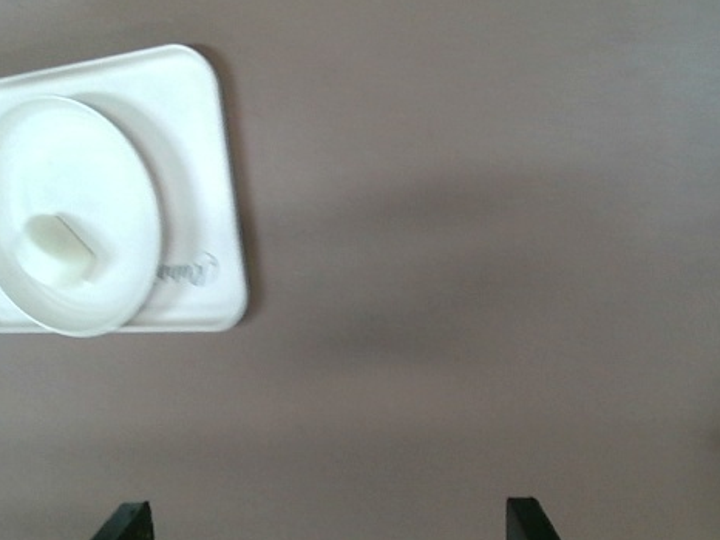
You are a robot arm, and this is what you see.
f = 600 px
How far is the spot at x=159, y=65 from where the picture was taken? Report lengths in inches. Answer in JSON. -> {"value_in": 18.1}
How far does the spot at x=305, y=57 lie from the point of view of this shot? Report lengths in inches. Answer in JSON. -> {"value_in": 16.8}
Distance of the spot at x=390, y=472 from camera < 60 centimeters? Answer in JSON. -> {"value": true}
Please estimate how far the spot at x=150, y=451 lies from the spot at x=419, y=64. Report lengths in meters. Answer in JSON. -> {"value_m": 0.410}
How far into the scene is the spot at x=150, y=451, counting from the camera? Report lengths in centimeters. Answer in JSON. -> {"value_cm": 54.7}
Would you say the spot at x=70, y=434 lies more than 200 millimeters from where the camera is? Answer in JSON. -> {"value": true}
